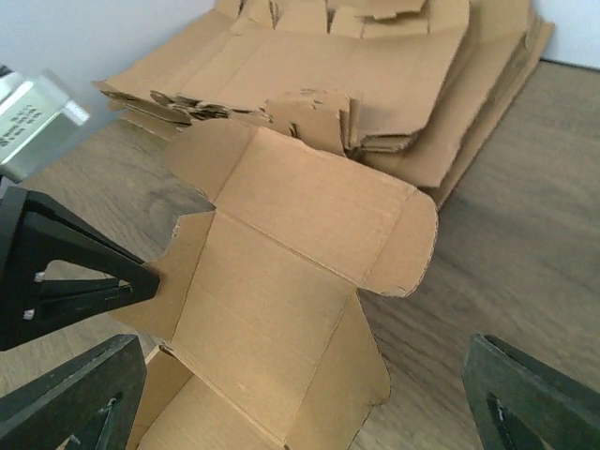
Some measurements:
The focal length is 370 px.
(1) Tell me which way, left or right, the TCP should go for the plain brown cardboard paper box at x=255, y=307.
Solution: left
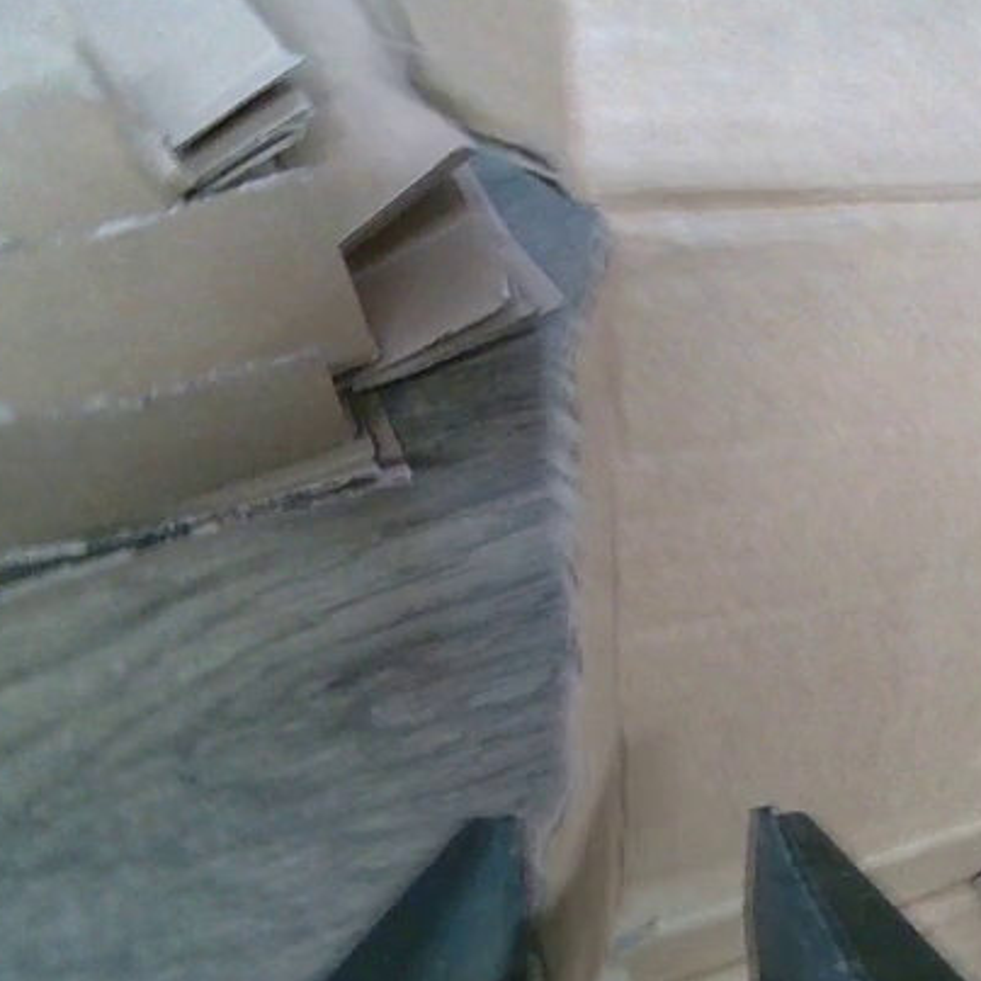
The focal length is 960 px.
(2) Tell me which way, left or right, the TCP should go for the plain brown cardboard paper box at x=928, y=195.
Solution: right
